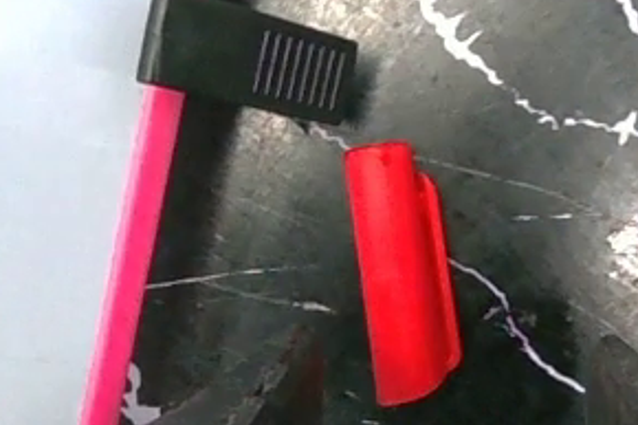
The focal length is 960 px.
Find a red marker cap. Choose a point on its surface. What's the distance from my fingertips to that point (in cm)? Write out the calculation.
Where the fingertips would meet: pixel (449, 354), depth: about 14.9 cm
Red marker cap: pixel (401, 247), depth: about 15.2 cm
Ahead = object depth - fingertip depth = 15.2 - 14.9 = 0.3 cm
Right of the fingertips: about -0.8 cm
Down from the fingertips: about -1.7 cm
Total distance = sqrt(ahead^2 + right^2 + down^2) = sqrt(0.3^2 + (-0.8)^2 + (-1.7)^2) = 1.9 cm
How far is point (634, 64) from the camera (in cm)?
15.8
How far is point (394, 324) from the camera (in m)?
0.153
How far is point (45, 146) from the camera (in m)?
0.120
